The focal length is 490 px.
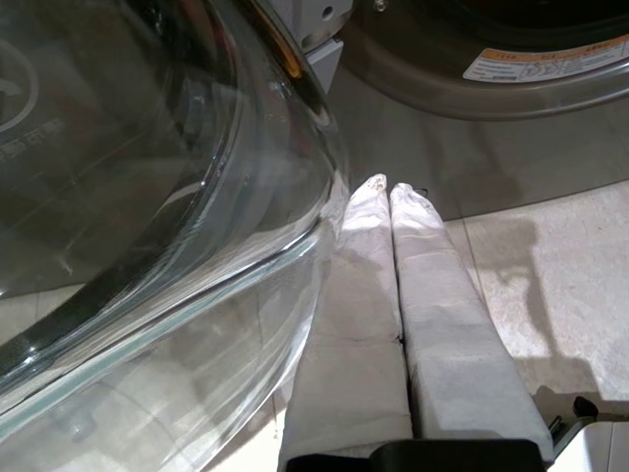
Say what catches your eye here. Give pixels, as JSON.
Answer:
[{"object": "glass door", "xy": [90, 180]}]

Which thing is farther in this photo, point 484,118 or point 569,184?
point 569,184

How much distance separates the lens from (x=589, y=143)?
0.59m

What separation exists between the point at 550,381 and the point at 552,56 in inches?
17.47

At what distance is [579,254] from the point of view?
2.374 feet

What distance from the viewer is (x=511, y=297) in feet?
2.32

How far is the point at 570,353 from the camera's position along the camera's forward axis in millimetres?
674

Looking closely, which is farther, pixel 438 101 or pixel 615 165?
pixel 615 165

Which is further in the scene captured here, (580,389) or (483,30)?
(580,389)

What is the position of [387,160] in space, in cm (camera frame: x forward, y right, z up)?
(54.9, 8.3, 8.7)

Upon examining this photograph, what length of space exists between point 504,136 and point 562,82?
0.08 m

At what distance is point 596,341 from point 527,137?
343 mm

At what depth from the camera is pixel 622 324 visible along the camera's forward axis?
0.68m

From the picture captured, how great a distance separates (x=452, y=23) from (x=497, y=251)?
0.43 metres

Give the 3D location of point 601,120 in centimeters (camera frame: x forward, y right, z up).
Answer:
(54.4, 33.6, 13.5)

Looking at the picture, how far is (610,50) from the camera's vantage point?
0.46 m

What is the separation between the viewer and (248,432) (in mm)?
653

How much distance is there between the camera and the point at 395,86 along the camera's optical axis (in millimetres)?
430
